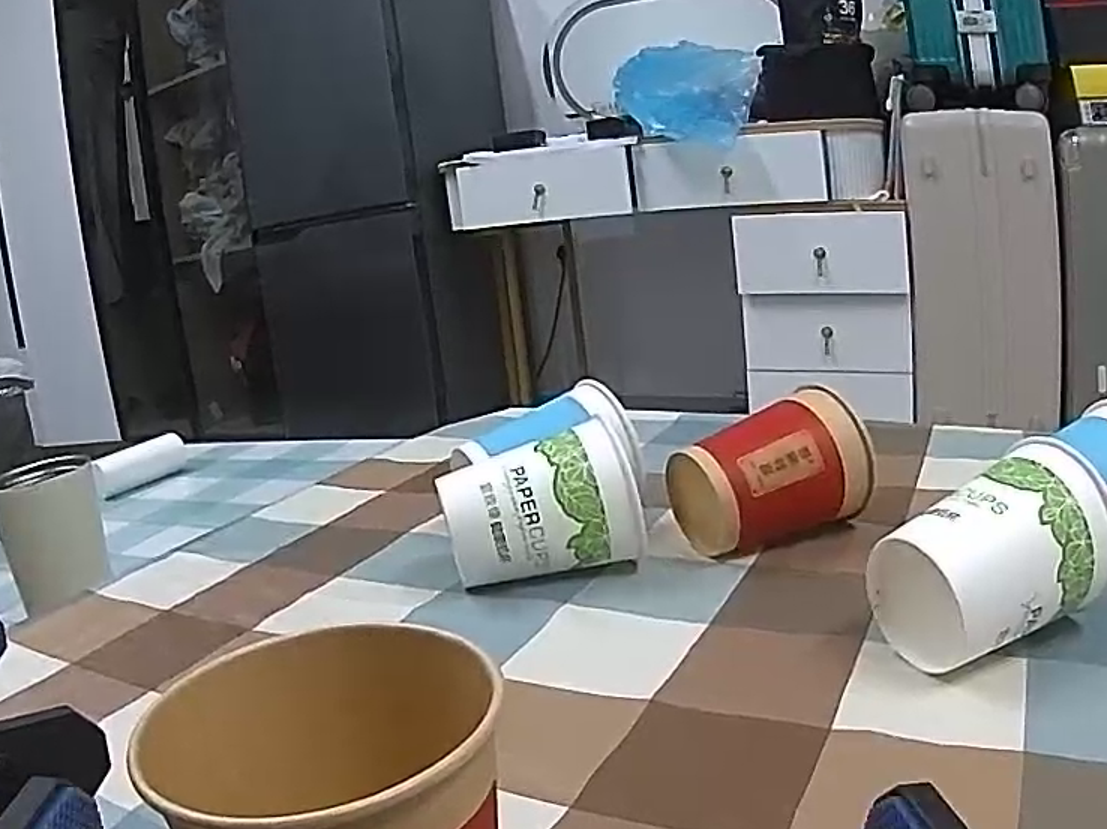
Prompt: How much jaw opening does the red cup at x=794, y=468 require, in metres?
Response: 0.061 m

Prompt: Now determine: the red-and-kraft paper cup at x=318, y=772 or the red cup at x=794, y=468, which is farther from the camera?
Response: the red cup

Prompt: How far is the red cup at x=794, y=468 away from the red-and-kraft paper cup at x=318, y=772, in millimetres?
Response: 287 mm

